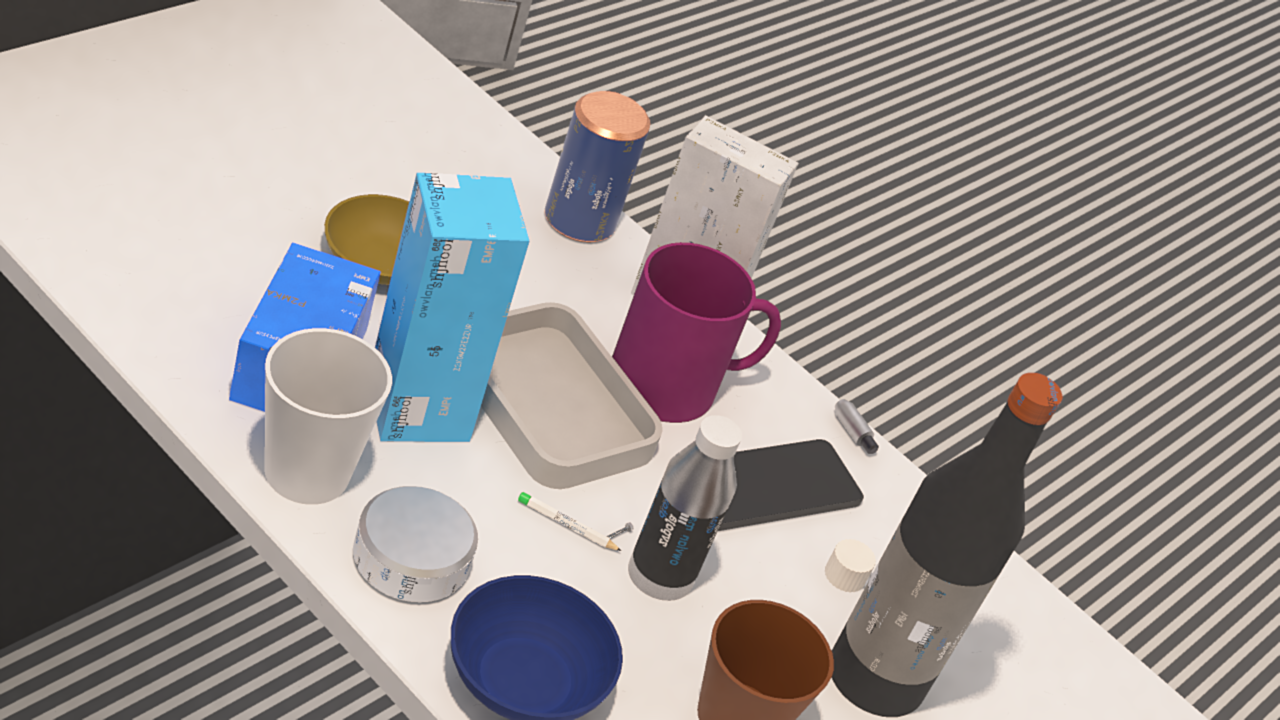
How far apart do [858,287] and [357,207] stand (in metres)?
1.721

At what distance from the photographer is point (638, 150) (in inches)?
63.96

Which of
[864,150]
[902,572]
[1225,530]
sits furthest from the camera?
[864,150]

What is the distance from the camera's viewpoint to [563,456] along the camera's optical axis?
147.9 cm

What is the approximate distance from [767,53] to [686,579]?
2.404 meters

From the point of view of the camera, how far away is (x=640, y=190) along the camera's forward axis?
324.3 cm

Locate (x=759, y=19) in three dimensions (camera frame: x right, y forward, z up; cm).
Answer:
(23.5, 374.9, 66.9)

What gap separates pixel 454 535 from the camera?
1.348 m

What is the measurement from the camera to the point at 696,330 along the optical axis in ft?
4.836

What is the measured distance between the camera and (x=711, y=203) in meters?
1.559

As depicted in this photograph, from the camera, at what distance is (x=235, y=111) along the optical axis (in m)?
1.683

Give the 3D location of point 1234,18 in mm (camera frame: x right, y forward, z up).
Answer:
(1339, 4300, 769)

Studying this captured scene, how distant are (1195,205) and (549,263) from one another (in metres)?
2.347

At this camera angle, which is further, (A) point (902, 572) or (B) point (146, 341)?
(B) point (146, 341)

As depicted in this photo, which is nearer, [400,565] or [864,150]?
[400,565]

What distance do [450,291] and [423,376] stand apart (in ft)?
0.280

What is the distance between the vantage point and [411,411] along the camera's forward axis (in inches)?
56.16
